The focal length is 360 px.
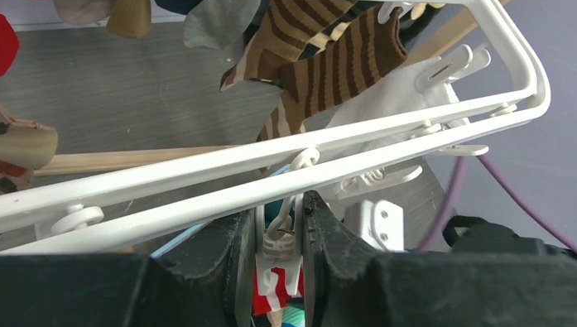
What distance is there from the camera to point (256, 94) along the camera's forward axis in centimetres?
72.3

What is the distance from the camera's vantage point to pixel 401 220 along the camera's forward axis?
29.8 cm

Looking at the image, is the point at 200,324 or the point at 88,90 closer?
the point at 200,324

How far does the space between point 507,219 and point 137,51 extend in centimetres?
84.5

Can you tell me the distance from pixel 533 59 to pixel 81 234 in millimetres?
252

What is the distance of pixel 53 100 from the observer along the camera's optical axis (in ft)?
1.74

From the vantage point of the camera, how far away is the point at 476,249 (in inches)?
10.73

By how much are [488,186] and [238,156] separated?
84.9cm

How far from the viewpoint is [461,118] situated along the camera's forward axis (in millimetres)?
172

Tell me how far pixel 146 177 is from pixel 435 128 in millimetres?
119

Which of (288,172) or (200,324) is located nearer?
(200,324)

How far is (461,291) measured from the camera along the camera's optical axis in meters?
0.03

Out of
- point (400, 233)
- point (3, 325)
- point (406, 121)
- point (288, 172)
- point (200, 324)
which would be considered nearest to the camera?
point (3, 325)

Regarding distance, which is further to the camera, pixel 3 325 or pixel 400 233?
pixel 400 233

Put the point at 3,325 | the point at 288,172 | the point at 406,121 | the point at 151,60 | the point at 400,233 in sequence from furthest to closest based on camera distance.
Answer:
the point at 151,60 > the point at 400,233 > the point at 406,121 > the point at 288,172 > the point at 3,325

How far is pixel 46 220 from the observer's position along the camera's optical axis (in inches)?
3.39

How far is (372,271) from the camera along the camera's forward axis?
0.130 ft

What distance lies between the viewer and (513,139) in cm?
73.3

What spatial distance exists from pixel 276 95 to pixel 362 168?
25.46 inches

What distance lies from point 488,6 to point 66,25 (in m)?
0.64

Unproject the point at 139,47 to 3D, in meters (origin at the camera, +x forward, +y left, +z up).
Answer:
(0.637, 0.271, 0.211)

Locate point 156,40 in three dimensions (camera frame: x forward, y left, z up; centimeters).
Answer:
(66.1, 24.8, 23.1)

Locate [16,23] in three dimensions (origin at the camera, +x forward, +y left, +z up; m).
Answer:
(0.542, 0.428, 0.220)
